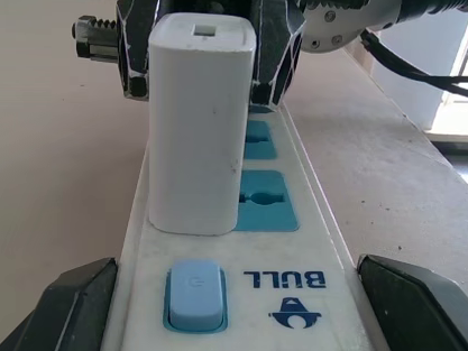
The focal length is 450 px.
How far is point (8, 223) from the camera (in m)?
0.179
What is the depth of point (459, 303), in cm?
7.4
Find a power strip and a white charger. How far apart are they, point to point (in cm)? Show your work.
Power strip: pixel (285, 306), depth ~ 9.5 cm
White charger: pixel (195, 126), depth ~ 9.8 cm
Gap in the image plane ~ 4.4 cm
Depth gap = 9.8 - 9.5 = 0.3 cm
Straight-line distance = sqrt(gap in the image plane**2 + depth gap**2) = sqrt(4.4**2 + 0.3**2) = 4.4 cm
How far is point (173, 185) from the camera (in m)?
0.108
